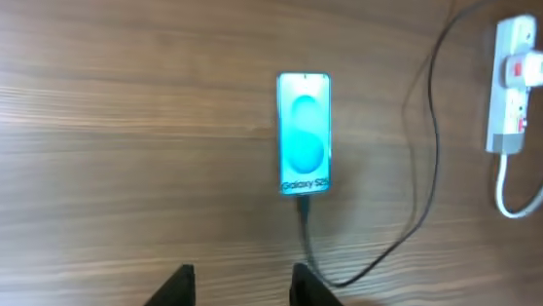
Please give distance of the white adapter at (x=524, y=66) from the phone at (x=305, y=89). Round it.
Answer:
33 cm.
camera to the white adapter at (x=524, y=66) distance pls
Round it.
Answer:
44 cm.
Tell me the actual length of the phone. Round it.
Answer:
14 cm.
